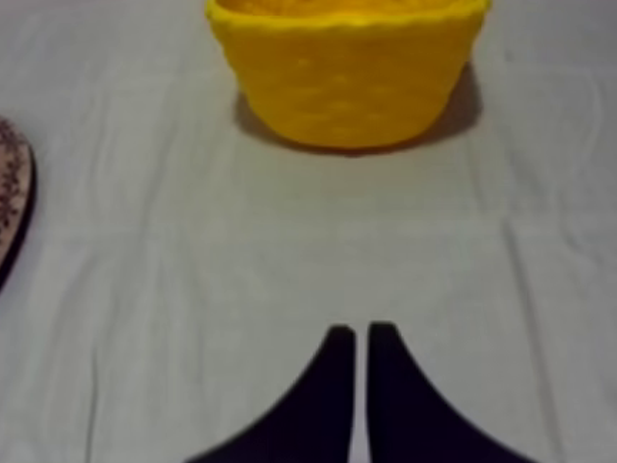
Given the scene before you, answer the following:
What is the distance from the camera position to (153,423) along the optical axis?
26.1 cm

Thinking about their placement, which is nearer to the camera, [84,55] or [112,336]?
[112,336]

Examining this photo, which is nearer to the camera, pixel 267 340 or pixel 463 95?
pixel 267 340

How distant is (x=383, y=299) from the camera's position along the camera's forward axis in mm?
297

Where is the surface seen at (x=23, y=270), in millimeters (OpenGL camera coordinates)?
(-191, -25, -335)

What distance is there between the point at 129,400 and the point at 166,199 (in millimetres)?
143

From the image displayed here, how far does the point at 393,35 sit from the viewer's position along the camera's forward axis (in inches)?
11.39

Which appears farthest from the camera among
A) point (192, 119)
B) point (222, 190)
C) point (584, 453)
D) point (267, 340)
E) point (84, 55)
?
point (84, 55)

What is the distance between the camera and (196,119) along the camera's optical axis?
41.6 cm

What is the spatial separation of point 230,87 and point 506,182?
23.0cm

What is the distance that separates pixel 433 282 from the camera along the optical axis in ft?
0.986

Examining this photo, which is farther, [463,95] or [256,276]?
[463,95]

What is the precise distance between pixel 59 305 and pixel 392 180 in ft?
0.738

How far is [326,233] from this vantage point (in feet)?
1.083

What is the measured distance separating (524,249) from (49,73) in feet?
1.518

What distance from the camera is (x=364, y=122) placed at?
0.348 m

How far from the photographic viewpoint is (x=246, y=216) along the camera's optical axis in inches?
13.62

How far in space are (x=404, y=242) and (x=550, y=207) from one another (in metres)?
0.099

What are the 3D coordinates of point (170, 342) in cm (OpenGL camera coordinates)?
(-7.6, -5.9, -29.2)

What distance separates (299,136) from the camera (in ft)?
1.211

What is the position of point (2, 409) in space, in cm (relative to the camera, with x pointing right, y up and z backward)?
(-17.8, -9.9, -27.1)

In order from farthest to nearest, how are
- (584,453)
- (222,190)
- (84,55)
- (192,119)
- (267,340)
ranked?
1. (84,55)
2. (192,119)
3. (222,190)
4. (267,340)
5. (584,453)

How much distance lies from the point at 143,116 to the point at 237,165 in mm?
110
